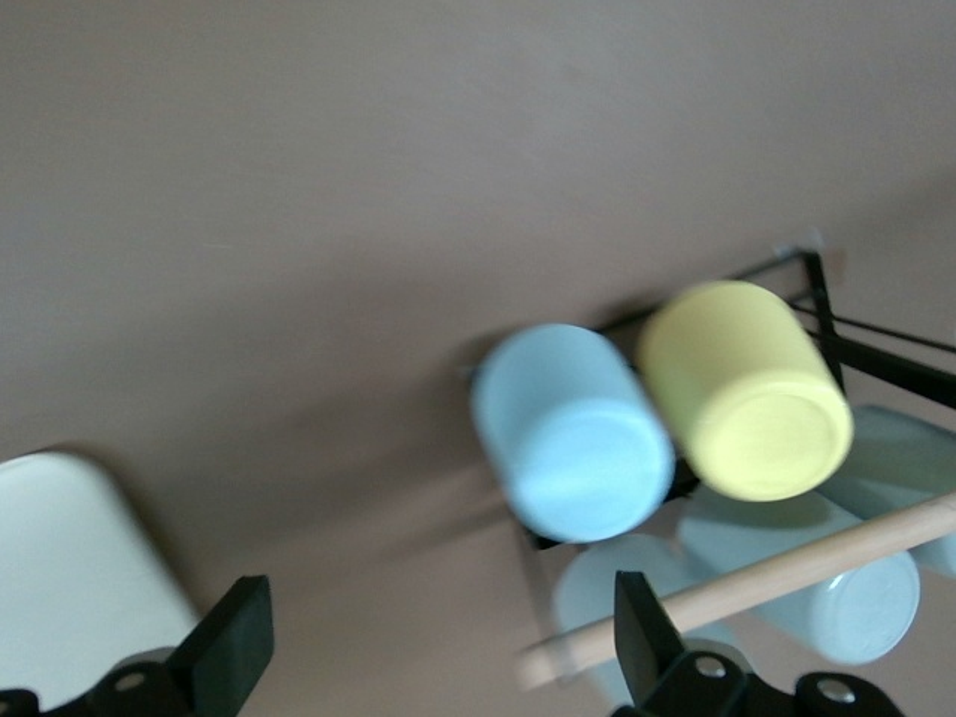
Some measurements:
Prompt: Listing the yellow cup located at (746, 389) and the light blue cup located at (571, 433) by position from left to right, someone accidentally reversed the order. Which ended up last, the light blue cup located at (571, 433) or the yellow cup located at (746, 389)?
Response: The light blue cup

Prompt: After rotating the picture half a turn, is the light blue cup located at (571, 433) on the left or right of the yellow cup located at (746, 389)?
Response: Right

